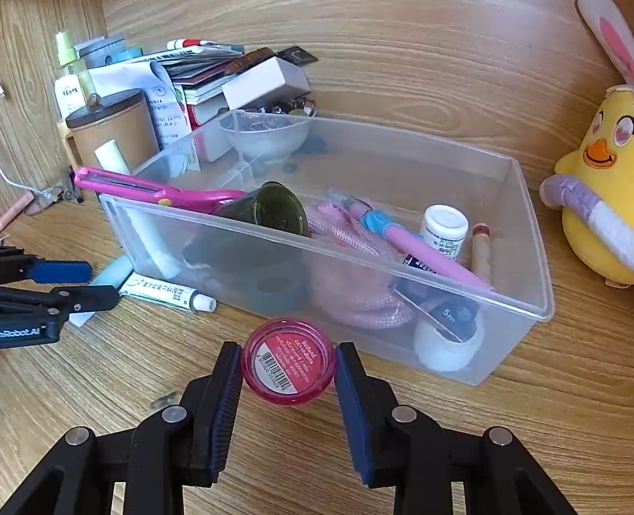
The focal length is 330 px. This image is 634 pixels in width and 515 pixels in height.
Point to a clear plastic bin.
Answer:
(495, 296)

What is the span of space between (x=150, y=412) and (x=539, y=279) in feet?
0.683

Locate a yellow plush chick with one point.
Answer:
(631, 197)

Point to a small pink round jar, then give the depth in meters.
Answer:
(289, 369), 0.116 meters

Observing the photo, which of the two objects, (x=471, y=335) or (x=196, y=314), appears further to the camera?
(x=196, y=314)

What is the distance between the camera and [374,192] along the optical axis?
286 millimetres

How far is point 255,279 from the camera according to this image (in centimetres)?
17.4

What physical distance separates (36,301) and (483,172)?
12.78 inches

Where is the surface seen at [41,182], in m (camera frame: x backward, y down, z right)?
(-0.357, -0.121, -0.413)

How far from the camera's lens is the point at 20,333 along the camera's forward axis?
11.6 centimetres

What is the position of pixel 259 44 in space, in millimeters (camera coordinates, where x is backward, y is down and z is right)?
(-338, -265, -65)

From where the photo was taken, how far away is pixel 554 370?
0.535 feet

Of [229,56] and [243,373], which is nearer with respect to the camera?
[243,373]

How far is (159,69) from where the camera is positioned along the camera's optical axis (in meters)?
0.260

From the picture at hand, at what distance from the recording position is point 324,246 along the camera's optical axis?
0.451 ft

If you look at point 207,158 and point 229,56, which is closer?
point 207,158

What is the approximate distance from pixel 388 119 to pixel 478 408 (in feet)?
1.021

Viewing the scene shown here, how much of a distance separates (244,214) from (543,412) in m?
0.210

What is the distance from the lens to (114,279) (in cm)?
21.6

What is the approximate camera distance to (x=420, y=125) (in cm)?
33.9
